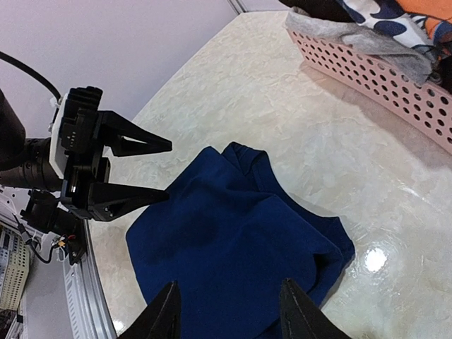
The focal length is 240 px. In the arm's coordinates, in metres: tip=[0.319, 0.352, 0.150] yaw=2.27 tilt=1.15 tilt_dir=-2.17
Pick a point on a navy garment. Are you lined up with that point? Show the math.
Navy garment: pixel (229, 236)
Going straight down, the gripper lands at: (310, 303)
Error right in the image ≈ -0.072 m
Error up in the image ≈ 0.080 m
Image right, in the arm's axes = (cos(yaw), sin(yaw)) = (cos(2.27), sin(2.27)) = (-0.644, 0.765)
Image up, in the arm's axes = (-sin(yaw), cos(yaw)) = (-0.765, -0.644)
Move = error right * image right + error up * image up = -0.072 * (-0.644, 0.765) + 0.080 * (-0.765, -0.644) = (-0.015, -0.107) m
New position = tip + move = (0.319, 0.352) + (-0.015, -0.107) = (0.304, 0.245) m
Distance to move = sqrt((-0.015)^2 + (-0.107)^2) = 0.108 m
Lined up (within 0.02 m)? 0.108 >= 0.02, so no
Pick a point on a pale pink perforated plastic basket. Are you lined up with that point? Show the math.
Pale pink perforated plastic basket: pixel (424, 106)
Going straight down, the gripper lands at: (310, 303)
Error right in the image ≈ 0.161 m
Error up in the image ≈ 0.131 m
Image right, in the arm's axes = (cos(yaw), sin(yaw)) = (cos(2.27), sin(2.27)) = (-0.644, 0.765)
Image up, in the arm's axes = (-sin(yaw), cos(yaw)) = (-0.765, -0.644)
Move = error right * image right + error up * image up = 0.161 * (-0.644, 0.765) + 0.131 * (-0.765, -0.644) = (-0.204, 0.039) m
New position = tip + move = (0.319, 0.352) + (-0.204, 0.039) = (0.115, 0.391) m
Distance to move = sqrt((-0.204)^2 + 0.039^2) = 0.208 m
Lined up (within 0.02 m)? 0.208 >= 0.02, so no
